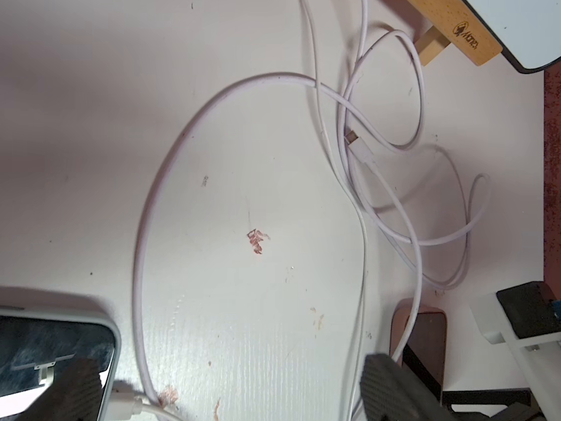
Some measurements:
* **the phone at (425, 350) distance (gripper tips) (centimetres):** 28.4
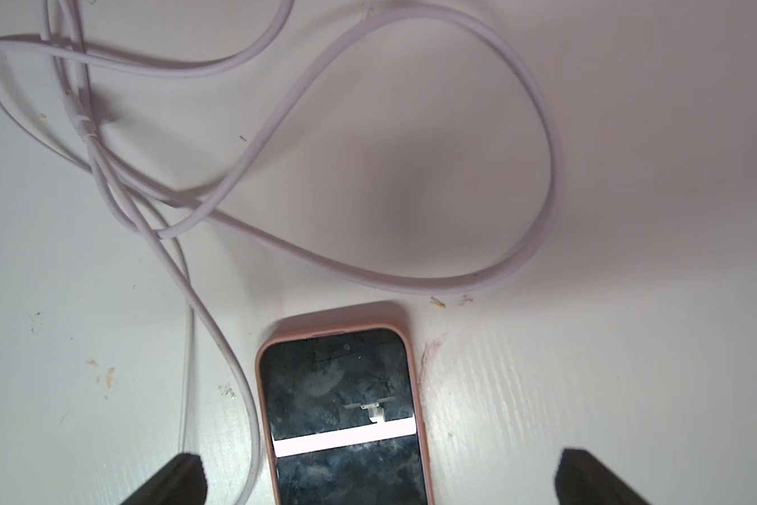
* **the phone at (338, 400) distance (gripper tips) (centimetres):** 8.7
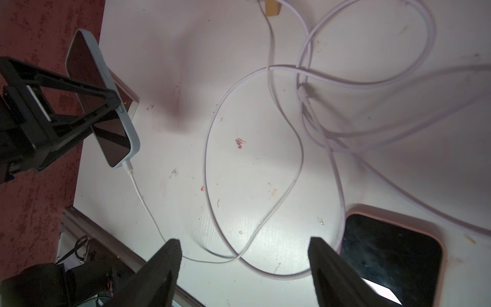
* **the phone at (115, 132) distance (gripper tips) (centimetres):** 20.3
